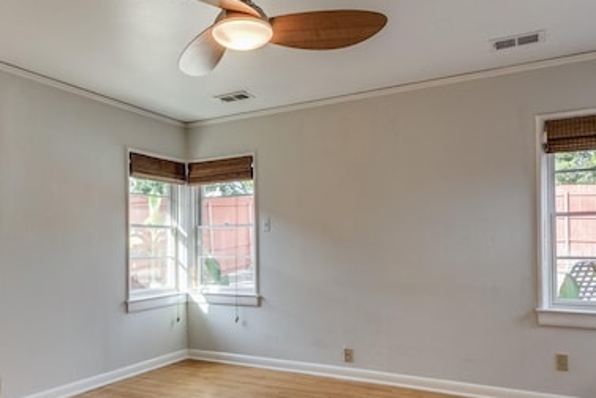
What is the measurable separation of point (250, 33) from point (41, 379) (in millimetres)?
3141

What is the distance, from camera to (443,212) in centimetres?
402

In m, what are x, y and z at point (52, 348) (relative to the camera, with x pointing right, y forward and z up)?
(-1.97, 3.72, -1.20)

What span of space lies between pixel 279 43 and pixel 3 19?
172 centimetres

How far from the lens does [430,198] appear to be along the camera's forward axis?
160 inches

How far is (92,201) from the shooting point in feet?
13.7

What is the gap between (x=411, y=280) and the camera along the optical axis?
410 centimetres

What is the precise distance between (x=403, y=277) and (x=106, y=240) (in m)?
2.66

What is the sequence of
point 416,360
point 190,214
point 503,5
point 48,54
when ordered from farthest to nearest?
point 190,214 > point 416,360 > point 48,54 > point 503,5

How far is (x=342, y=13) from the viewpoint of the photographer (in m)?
2.14

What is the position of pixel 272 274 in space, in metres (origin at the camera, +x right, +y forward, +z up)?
(-0.26, 4.72, -0.75)

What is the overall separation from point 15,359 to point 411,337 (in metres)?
3.13

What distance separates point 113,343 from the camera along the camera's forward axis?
424 centimetres

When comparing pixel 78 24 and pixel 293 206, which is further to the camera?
pixel 293 206

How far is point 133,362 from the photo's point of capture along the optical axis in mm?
4434

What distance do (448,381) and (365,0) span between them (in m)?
2.95

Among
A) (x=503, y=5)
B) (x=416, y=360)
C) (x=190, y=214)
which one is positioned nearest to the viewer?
(x=503, y=5)

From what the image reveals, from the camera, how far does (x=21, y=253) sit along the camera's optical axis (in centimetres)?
355

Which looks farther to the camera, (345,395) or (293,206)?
(293,206)

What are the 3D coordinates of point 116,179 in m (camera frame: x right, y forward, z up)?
(-1.69, 4.41, 0.18)

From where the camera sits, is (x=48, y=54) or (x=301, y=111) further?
(x=301, y=111)

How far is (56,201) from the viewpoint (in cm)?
386

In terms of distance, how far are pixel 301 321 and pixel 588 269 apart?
2396 mm
